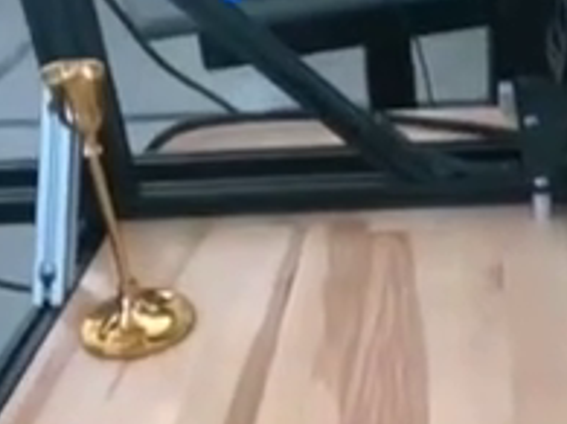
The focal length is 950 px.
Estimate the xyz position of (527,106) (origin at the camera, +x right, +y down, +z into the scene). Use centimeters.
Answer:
(19.3, -8.4, 73.8)

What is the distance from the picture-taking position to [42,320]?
614mm

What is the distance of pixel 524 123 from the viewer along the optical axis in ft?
2.33

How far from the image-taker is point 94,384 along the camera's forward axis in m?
0.55

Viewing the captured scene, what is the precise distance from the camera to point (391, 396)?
49.5 centimetres

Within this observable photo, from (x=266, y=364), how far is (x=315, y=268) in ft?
0.34

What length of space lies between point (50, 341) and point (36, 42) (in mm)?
199

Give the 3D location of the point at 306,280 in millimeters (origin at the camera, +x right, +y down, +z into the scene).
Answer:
(17, 45, 615)

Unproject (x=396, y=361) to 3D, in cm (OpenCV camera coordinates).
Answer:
(6.4, 8.4, 52.1)

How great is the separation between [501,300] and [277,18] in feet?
1.49

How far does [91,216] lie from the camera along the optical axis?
69.7 centimetres

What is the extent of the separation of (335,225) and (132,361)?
184 millimetres

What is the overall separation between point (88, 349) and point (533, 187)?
12.26 inches

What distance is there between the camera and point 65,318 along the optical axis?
2.013ft

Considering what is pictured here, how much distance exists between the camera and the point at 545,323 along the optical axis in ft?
1.75

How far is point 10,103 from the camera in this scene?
3.55m

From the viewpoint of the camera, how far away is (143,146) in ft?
2.65

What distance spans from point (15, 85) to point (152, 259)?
10.404ft
